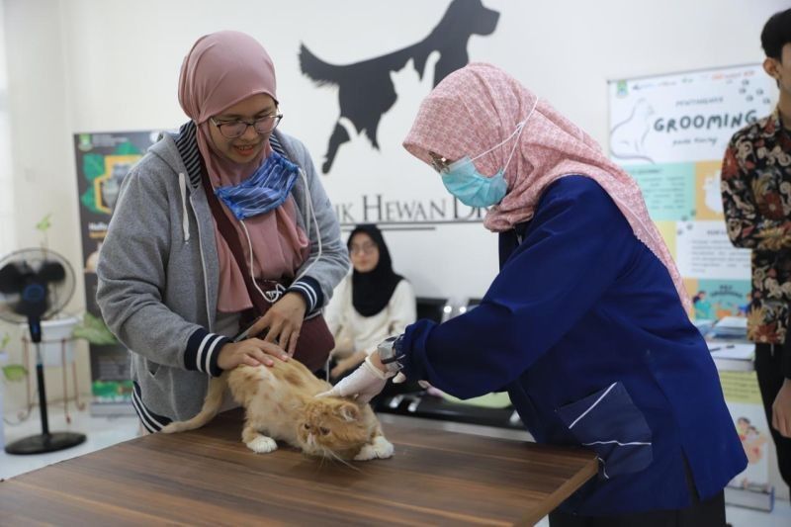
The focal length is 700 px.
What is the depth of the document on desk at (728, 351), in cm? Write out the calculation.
Edges: (709, 350), (754, 351)
Real size ≈ 21.1 cm
Size in pixels = √((754 - 709)² + (351 - 350)²) = 45 px
Distance = focal length · real size / size in pixels = 700 · 21.1 / 45 = 328.2 cm
